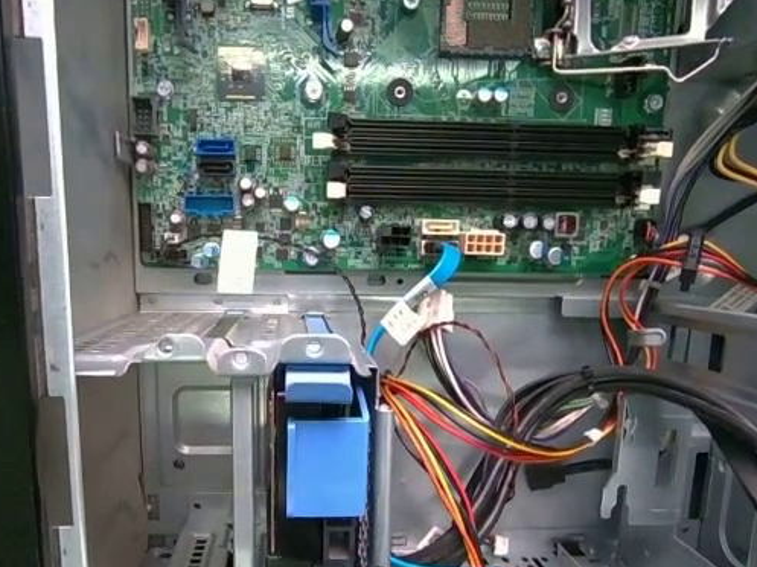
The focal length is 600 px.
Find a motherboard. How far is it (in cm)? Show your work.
Pixel: (367, 125)
Edge pixels: (133, 130), (663, 130)
Size in the image = 663 - 133 = 530 px
Real size: about 23.6 cm
Distance from the camera = focal length * real size / size in the image = 600 * 23.6 / 530 = 26.7 cm
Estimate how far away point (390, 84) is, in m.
0.270
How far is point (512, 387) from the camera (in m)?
0.311
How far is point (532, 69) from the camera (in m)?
0.272
